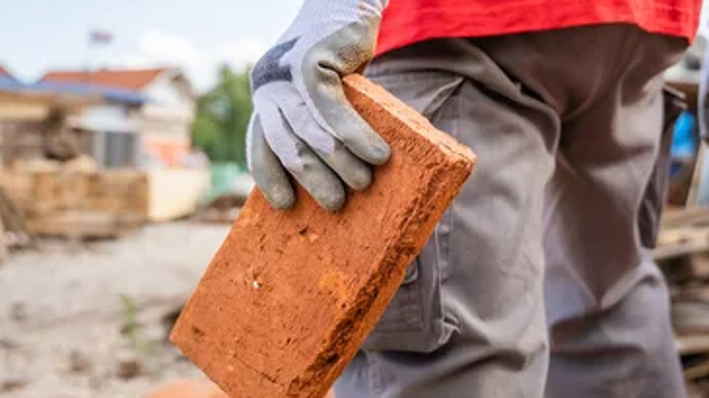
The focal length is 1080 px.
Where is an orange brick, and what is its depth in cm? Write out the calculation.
Position in the image: (319, 270)
Edges: (222, 387), (436, 131)
Apparent span = √((436 − 222)² + (387 − 131)²) = 334 px
Actual span ≈ 23.8 cm
Distance from the camera = focal length × actual span ÷ apparent span = 1080 × 23.8 ÷ 334 = 77.0 cm
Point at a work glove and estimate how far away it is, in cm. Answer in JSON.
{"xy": [315, 84], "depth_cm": 76.5}
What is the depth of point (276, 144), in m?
0.783
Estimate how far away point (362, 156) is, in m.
0.748
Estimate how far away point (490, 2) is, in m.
0.855
